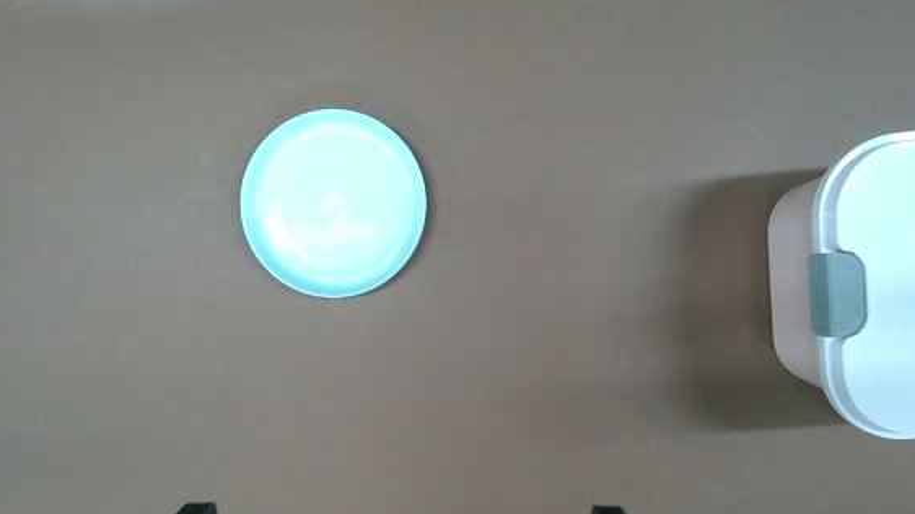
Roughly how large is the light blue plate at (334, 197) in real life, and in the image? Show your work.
Real size ~ 18.5 cm
Edges: (333, 109), (333, 296)
Size in the image = 296 - 109 = 187 px
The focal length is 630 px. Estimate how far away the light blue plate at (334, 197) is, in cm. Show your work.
Distance = focal length * real size / size in the image = 630 * 18.5 / 187 = 62.3 cm
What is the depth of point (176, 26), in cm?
63.4
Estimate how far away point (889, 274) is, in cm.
47.8
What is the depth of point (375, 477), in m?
0.66
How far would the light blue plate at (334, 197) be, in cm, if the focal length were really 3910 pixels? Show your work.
Distance = focal length * real size / size in the image = 3910 * 18.5 / 187 = 386.8 cm
